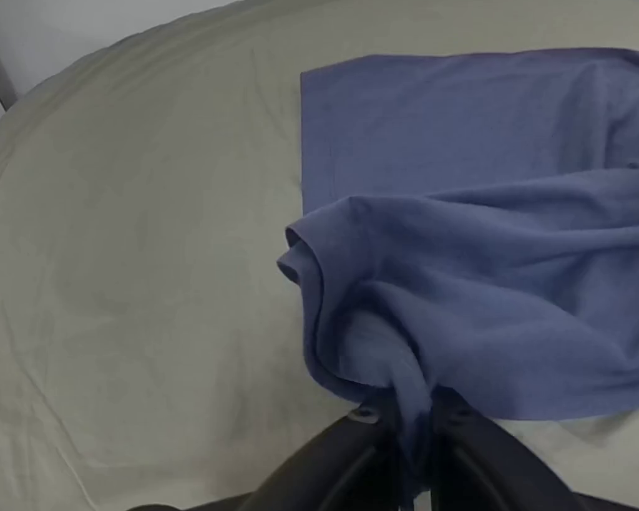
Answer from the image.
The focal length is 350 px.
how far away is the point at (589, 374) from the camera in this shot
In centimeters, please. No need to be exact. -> 10 cm or so.
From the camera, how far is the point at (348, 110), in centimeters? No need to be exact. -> The camera is 26 cm from the point at (348, 110).
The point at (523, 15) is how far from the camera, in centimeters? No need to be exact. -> The point at (523, 15) sits about 35 cm away.
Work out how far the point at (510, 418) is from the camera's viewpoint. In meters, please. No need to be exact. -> 0.11 m or so.
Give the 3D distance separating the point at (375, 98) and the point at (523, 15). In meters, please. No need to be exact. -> Around 0.32 m.
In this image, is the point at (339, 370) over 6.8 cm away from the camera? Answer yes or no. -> yes
